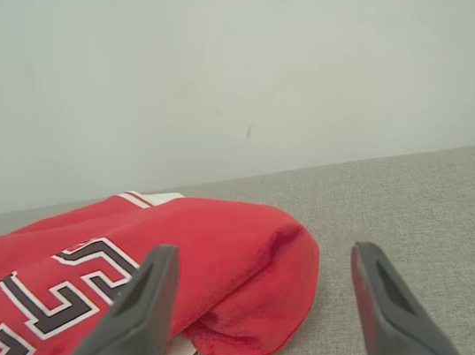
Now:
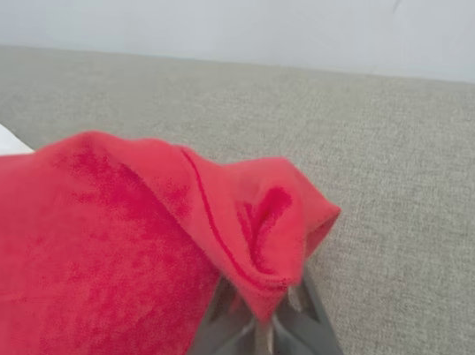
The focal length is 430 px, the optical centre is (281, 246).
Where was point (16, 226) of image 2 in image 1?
[6, 271]
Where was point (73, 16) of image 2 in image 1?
[16, 191]
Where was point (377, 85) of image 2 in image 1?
[224, 187]
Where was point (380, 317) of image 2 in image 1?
hidden
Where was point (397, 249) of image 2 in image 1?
hidden
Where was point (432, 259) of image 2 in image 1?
hidden
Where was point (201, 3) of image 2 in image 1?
[112, 164]
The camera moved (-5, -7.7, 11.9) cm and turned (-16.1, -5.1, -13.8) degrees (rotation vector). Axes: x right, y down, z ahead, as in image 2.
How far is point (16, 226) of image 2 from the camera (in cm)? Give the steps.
Match in image 1: (6, 271)
Lens distortion: small
Without the rotation = (6, 271) rotated by (16.1, 5.1, 13.8) degrees = (63, 89)
Shift in y = 89 - 226 = -137 px
Pixels from centre = 89 - 246 = -157 px
Depth = (focal length * move down - pixels from centre * move ahead) / shift = (430 * (-7.7) - (-157) * 11.9) / (-137) = (-3311 - (-1868.3)) / (-137) = -1442.7 / (-137) = 10.5 cm
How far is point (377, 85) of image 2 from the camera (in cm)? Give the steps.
Match in image 1: (224, 187)
Lens distortion: small
Without the rotation = (224, 187) rotated by (16.1, 5.1, 13.8) degrees = (292, 49)
Shift in x = 292 - 377 = -85 px
Pixels from centre = 292 - 281 = 11 px
Depth = (focal length * move right - pixels from centre * move ahead) / shift = (430 * (-5) - 11 * 11.9) / (-85) = (-2150 - 130.9) / (-85) = -2280.9 / (-85) = 26.8 cm
